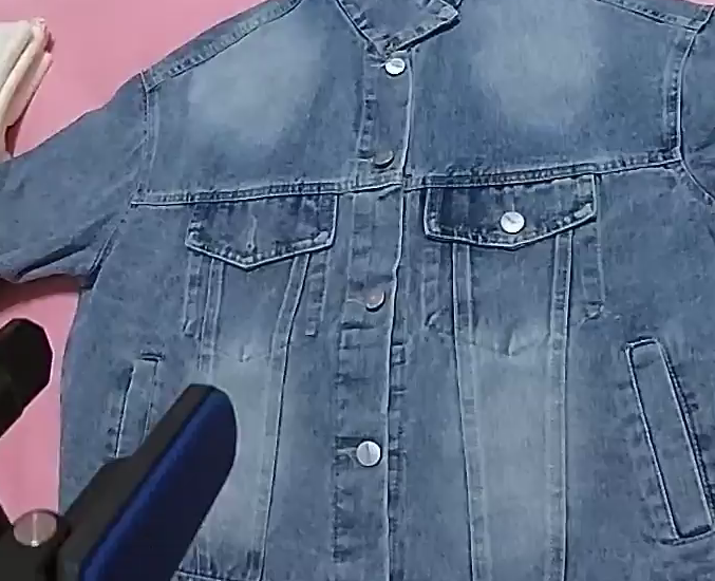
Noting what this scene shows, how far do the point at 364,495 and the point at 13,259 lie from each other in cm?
38.3

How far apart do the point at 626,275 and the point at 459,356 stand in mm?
124

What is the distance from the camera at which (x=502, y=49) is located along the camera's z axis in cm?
51.0

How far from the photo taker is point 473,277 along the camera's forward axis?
44.7cm

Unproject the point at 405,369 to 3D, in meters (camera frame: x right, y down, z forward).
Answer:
(0.031, 0.053, 0.439)

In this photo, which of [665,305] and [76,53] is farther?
[76,53]

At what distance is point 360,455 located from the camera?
1.402 feet

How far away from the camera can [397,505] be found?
40.8cm

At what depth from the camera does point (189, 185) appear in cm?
55.4

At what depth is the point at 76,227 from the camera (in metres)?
0.563

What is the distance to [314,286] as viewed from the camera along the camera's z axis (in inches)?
19.17

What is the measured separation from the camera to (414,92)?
51.8 cm

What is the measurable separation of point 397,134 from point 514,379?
218 millimetres

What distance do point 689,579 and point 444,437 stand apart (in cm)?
17.9

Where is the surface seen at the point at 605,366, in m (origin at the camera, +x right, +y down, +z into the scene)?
(0.154, 0.051, 0.391)

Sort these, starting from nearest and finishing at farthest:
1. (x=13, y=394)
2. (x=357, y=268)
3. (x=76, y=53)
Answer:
(x=13, y=394) → (x=357, y=268) → (x=76, y=53)

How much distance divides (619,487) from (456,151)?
27.2 centimetres

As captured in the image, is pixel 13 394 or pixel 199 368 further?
pixel 199 368

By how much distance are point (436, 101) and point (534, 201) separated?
0.405 feet

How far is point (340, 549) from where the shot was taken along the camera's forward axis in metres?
0.410

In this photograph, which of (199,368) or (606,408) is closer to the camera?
(606,408)

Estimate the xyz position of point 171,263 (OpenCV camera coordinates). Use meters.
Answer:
(-0.156, -0.019, 0.532)

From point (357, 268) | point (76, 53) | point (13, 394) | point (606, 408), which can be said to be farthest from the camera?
point (76, 53)
